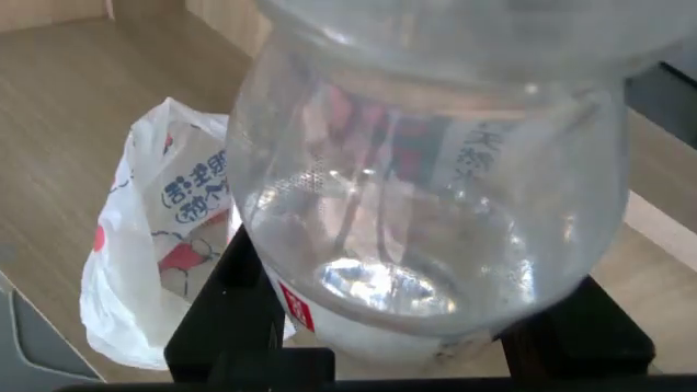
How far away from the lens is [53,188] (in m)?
0.406

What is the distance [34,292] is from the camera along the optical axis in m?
0.339

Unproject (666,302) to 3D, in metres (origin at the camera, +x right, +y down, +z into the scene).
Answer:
(0.435, 0.147, 0.481)

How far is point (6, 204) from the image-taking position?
377 millimetres

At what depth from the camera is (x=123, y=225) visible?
302 millimetres

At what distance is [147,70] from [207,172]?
0.919ft

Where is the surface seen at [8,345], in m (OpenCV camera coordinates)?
(-0.821, 0.362, 0.848)

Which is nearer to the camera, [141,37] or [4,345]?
[141,37]

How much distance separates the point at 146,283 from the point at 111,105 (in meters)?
0.345

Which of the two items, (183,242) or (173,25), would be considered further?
(173,25)

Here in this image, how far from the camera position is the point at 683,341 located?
0.497 metres

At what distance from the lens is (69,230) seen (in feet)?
1.265

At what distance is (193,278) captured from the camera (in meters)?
0.397

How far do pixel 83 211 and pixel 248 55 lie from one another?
421 mm

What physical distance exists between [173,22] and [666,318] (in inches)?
38.18

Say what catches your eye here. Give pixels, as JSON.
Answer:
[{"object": "shopping bag", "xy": [163, 251]}]

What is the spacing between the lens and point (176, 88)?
0.582 metres
